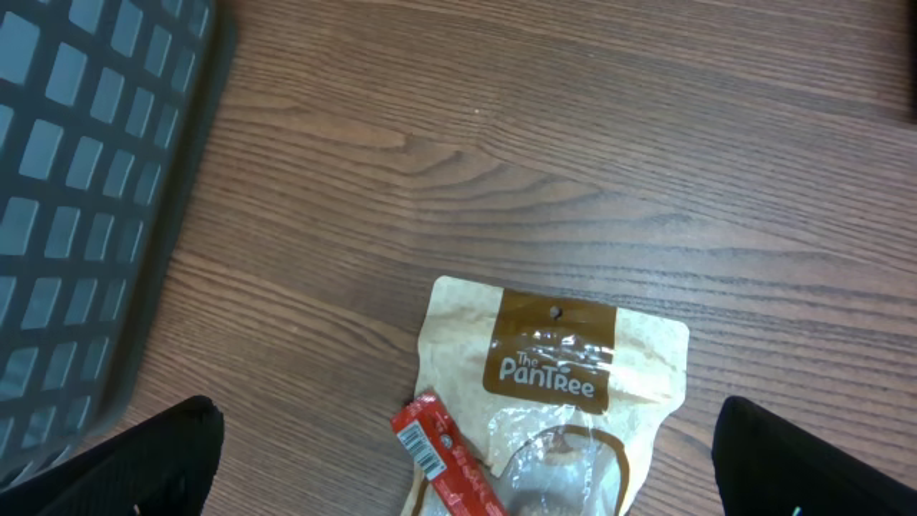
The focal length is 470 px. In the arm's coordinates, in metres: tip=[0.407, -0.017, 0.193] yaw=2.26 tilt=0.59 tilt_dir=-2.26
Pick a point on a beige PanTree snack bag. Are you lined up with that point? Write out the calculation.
Beige PanTree snack bag: at (552, 371)
Going straight down, the gripper lands at: (497, 351)
Error right in the image ~ 0.032 m
Error up in the image ~ -0.011 m
Image right, in the arm's axes = (cos(yaw), sin(yaw)) = (cos(2.26), sin(2.26)) = (-0.636, 0.772)
Image up, in the arm's axes = (-sin(yaw), cos(yaw)) = (-0.772, -0.636)
Move = error right * image right + error up * image up = 0.032 * (-0.636, 0.772) + (-0.011) * (-0.772, -0.636) = (-0.012, 0.032) m
Goal = tip + move = (0.407, -0.017) + (-0.012, 0.032) = (0.395, 0.015) m
Distance to move = sqrt((-0.012)**2 + 0.032**2) = 0.034 m
Lined up (within 0.02 m)? 0.034 >= 0.02, so no
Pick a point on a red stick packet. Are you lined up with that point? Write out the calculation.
Red stick packet: at (424, 427)
Going straight down, the gripper lands at: (497, 351)
Error right in the image ~ -0.043 m
Error up in the image ~ -0.045 m
Image right, in the arm's axes = (cos(yaw), sin(yaw)) = (cos(2.26), sin(2.26)) = (-0.636, 0.772)
Image up, in the arm's axes = (-sin(yaw), cos(yaw)) = (-0.772, -0.636)
Move = error right * image right + error up * image up = -0.043 * (-0.636, 0.772) + (-0.045) * (-0.772, -0.636) = (0.062, -0.005) m
Goal = tip + move = (0.407, -0.017) + (0.062, -0.005) = (0.469, -0.022) m
Distance to move = sqrt(0.062**2 + (-0.005)**2) = 0.062 m
Lined up (within 0.02 m)? 0.062 >= 0.02, so no
